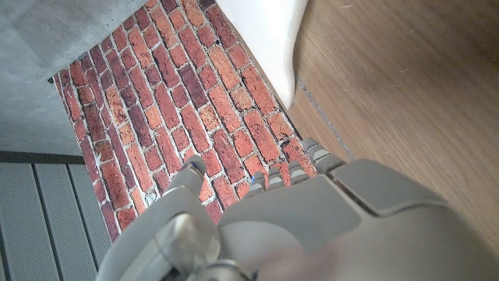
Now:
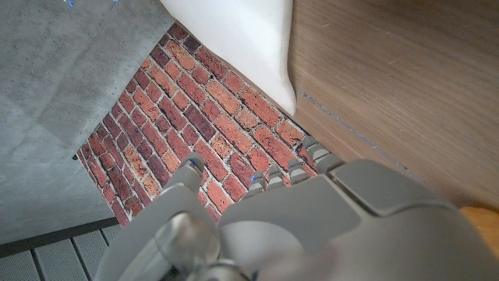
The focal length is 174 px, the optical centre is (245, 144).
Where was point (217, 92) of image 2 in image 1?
[219, 61]
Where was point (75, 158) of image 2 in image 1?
[50, 81]
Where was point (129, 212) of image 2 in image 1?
[97, 155]
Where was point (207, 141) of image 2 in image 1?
[196, 109]
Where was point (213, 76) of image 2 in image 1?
[219, 42]
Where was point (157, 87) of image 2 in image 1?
[156, 33]
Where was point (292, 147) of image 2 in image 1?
[278, 141]
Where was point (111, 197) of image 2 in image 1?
[81, 133]
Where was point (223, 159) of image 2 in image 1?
[207, 131]
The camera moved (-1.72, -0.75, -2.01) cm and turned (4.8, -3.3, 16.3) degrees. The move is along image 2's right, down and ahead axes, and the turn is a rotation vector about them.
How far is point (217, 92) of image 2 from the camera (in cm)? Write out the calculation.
Match in image 1: (219, 61)
Lens distortion: small, but non-square pixels can throw off triangulation
Estimated depth ≈ 72.6 cm
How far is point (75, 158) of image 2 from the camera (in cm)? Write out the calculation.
Match in image 1: (50, 81)
Lens distortion: small
Without the rotation = (50, 81) rotated by (-4.8, 3.3, -16.3) degrees = (67, 151)
Shift in x = 67 - 75 = -8 px, too small to triangulate
Estimated depth ≈ 99.8 cm
